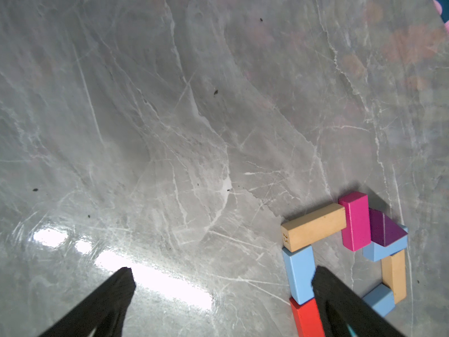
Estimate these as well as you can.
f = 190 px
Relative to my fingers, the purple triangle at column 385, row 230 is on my right.
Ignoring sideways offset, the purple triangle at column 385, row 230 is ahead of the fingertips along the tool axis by 10.1cm.
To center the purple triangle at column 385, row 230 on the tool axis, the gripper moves 18.1cm to the right and 6.8cm down.
